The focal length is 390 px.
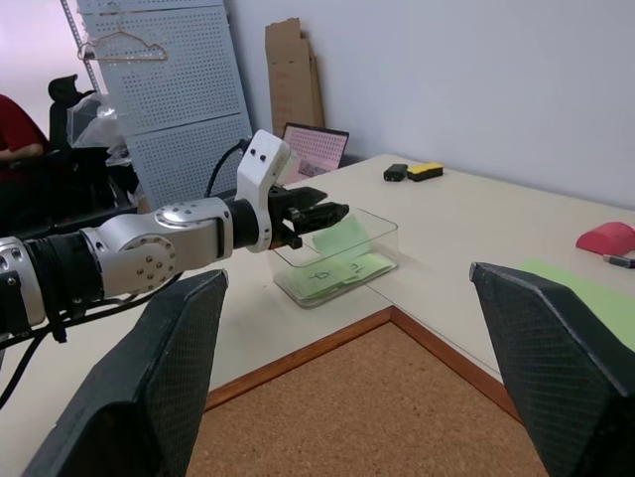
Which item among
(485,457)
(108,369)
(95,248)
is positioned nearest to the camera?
(108,369)

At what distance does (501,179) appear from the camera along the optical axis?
71.0 centimetres

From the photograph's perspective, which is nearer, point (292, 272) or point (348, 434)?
point (348, 434)

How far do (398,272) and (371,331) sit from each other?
11.9 centimetres

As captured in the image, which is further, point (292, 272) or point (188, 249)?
point (292, 272)

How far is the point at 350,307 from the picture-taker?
423mm

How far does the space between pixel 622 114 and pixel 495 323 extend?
0.592 metres

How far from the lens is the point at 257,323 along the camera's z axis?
1.364 ft

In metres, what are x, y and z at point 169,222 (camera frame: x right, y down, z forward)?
(-0.120, -0.017, 0.327)

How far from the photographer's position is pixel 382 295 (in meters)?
0.436

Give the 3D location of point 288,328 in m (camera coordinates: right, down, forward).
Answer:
(-0.025, 0.089, 0.402)

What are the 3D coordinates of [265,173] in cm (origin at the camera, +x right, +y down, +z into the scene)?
(-4.3, -6.2, 35.5)

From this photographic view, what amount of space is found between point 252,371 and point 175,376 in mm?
287

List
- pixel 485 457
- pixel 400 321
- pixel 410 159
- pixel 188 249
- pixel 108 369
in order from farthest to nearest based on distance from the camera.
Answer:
1. pixel 410 159
2. pixel 400 321
3. pixel 188 249
4. pixel 485 457
5. pixel 108 369

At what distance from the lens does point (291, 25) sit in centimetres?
107.9

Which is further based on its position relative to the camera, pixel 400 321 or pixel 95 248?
pixel 400 321

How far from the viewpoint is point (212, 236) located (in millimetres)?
346

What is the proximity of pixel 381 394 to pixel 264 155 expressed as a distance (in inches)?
9.03

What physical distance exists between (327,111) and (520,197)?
0.641 meters

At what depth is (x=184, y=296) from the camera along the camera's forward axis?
0.077 meters

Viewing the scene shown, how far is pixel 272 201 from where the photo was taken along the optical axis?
381mm

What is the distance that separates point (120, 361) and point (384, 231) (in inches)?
17.98

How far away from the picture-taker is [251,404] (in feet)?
1.035
